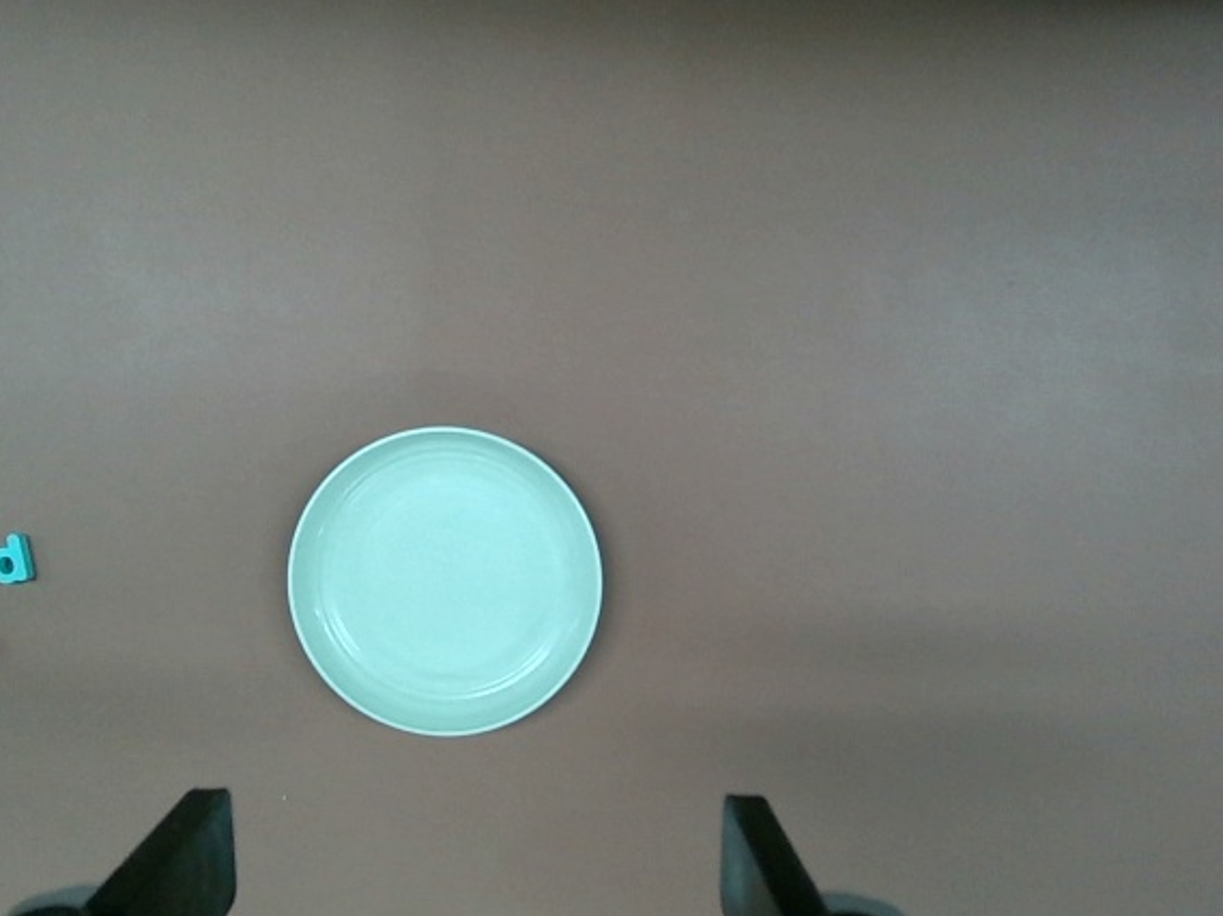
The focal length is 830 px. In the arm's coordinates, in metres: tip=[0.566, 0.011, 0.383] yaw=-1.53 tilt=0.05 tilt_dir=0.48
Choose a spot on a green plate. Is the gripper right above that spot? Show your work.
Green plate: at (441, 566)
Where the gripper would land: (531, 560)
Offset right in the image ≈ -0.058 m
Offset up in the image ≈ -0.004 m
Image right, in the arm's axes = (cos(yaw), sin(yaw)) = (cos(-1.53), sin(-1.53)) = (0.041, -0.999)
Image up, in the arm's axes = (-sin(yaw), cos(yaw)) = (0.999, 0.041)
Move = offset right · image right + offset up · image up = -0.058 · (0.041, -0.999) + (-0.004) · (0.999, 0.041) = (-0.006, 0.058) m
Goal = tip + move = (0.566, 0.011) + (-0.006, 0.058) = (0.560, 0.069) m
Distance to move = √((-0.006)² + 0.058²) = 0.058 m
Lined up (within 0.02 m)? 0.058 ≥ 0.02, so no
